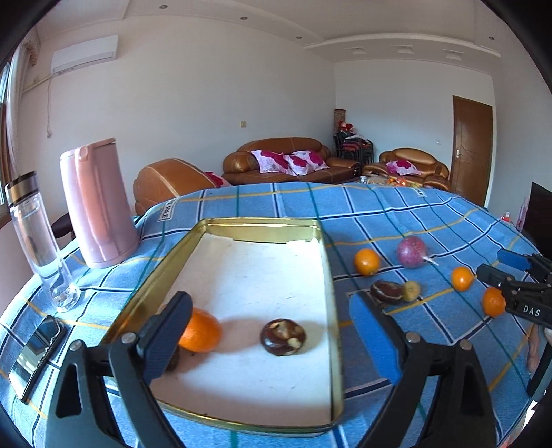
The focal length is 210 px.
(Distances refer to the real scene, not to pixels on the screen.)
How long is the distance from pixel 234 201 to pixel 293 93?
351.8 centimetres

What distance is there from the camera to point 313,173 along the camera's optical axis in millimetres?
2633

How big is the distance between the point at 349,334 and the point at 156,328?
0.182 m

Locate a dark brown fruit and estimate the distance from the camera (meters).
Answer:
(283, 337), 0.163 meters

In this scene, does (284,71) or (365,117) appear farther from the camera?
(365,117)

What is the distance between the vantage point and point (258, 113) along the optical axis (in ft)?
8.899

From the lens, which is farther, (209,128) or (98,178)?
(209,128)

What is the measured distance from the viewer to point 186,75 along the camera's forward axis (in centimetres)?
182.4

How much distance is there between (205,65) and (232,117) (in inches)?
33.57

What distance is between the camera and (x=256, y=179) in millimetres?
2222

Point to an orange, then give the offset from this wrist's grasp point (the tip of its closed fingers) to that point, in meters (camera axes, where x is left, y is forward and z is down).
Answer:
(201, 330), offset (0.057, 0.029, 0.046)

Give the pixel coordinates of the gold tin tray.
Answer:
[331, 310]

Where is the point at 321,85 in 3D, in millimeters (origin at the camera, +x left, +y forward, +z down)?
(-1027, 3344, -3012)

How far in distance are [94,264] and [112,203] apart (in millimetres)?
126

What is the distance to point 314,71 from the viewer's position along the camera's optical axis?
311.1cm

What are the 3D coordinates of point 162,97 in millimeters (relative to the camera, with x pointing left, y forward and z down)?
(1209, 1761, -1560)

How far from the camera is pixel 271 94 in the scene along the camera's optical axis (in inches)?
107.14

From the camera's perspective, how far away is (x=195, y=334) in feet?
0.508

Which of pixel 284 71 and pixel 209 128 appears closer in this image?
pixel 209 128

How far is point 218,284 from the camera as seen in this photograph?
0.260m
